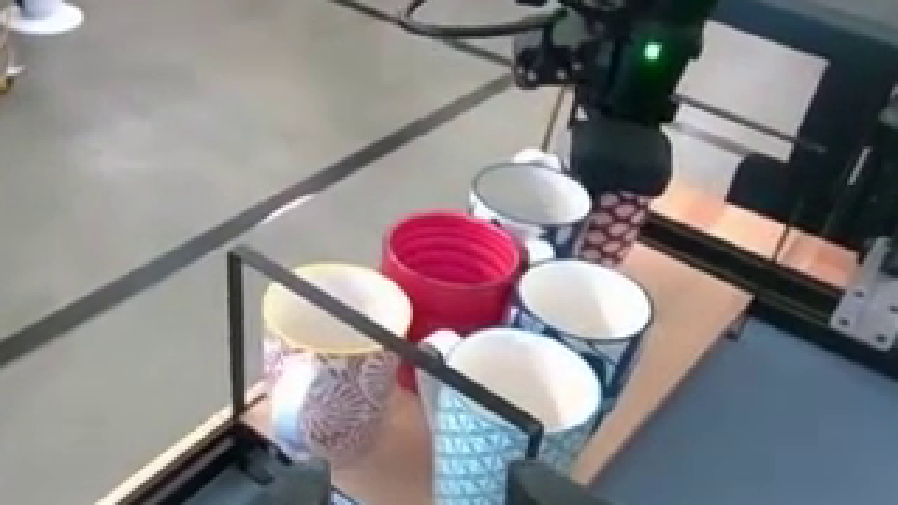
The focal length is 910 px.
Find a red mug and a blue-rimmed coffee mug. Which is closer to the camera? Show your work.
Red mug: at (453, 259), depth ≈ 61.2 cm
Blue-rimmed coffee mug: at (585, 304), depth ≈ 54.8 cm
Depths: 54.8 < 61.2
Closer: blue-rimmed coffee mug
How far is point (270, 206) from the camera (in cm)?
256.6
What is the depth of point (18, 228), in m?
2.37
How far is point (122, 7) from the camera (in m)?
3.66
